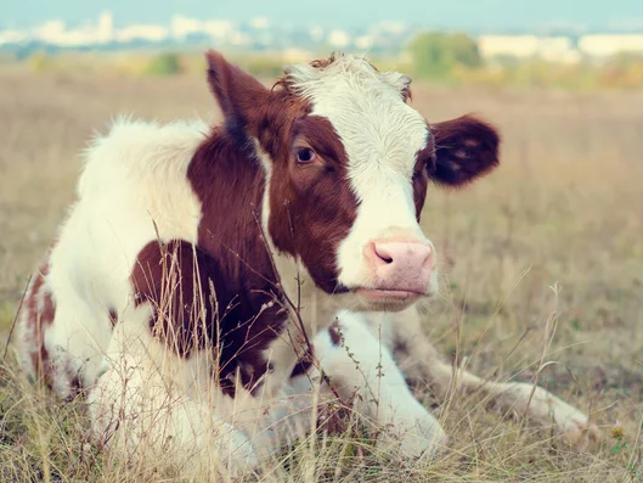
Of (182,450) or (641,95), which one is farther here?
(641,95)

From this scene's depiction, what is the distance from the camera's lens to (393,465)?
4442 millimetres

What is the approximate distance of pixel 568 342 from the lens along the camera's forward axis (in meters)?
7.40

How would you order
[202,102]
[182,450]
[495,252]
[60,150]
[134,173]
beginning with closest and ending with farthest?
[182,450]
[134,173]
[495,252]
[60,150]
[202,102]

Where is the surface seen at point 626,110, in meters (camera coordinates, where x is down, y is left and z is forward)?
(-3.19, -7.42, 27.15)

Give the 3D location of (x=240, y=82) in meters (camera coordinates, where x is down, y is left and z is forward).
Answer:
(-0.66, 0.34, 4.65)

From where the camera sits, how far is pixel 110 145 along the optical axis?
17.0 ft

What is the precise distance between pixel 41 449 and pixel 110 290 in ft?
3.67

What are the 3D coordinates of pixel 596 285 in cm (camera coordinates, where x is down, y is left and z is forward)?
(36, -228, 927)

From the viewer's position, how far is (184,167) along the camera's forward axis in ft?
16.1

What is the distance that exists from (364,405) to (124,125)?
1.73 m

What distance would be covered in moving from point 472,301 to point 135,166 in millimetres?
4153

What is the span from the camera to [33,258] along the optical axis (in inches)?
361

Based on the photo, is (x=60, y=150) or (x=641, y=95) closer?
(x=60, y=150)

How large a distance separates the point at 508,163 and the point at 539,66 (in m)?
52.9

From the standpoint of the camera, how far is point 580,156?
55.4 feet

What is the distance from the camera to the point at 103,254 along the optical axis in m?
4.91

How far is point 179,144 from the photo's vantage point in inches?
197

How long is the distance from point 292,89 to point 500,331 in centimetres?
338

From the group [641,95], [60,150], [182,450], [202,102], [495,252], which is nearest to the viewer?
[182,450]

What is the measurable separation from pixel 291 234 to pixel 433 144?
0.70 meters

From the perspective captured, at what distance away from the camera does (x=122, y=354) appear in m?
4.24

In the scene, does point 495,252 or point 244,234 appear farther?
point 495,252
